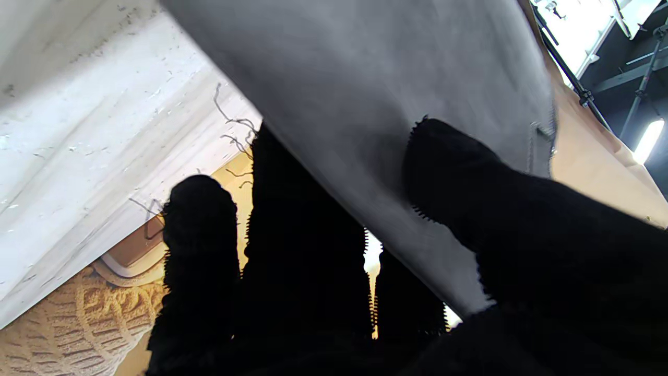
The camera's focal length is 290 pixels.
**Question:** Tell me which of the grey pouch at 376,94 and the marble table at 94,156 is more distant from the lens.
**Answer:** the marble table

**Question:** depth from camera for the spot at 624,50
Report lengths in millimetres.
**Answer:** 4185 millimetres

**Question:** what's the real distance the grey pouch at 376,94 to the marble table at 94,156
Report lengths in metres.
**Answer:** 0.209 metres

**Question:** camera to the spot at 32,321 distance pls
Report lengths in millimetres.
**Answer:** 404 millimetres

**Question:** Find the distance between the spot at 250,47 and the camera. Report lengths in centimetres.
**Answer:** 7.9 centimetres

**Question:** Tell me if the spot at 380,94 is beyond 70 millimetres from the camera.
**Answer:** yes

